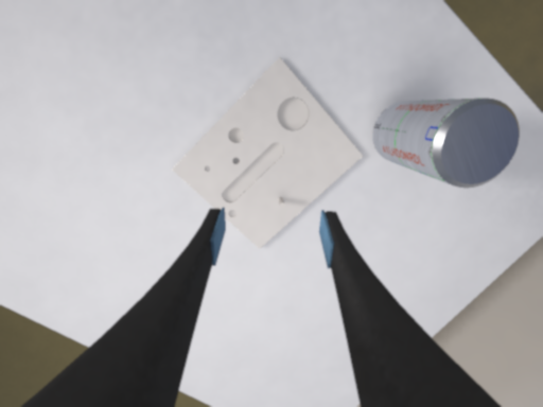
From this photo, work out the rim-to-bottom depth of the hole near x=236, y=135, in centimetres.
0.6 centimeters

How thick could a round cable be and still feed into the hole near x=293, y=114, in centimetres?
3.4 centimeters

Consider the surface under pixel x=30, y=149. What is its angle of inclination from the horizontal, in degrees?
0 degrees

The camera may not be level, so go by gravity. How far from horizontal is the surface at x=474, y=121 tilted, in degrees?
0 degrees

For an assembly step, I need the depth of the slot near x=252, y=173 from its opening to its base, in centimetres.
0.5 centimeters

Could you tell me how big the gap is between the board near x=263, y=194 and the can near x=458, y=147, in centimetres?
1.6 centimeters

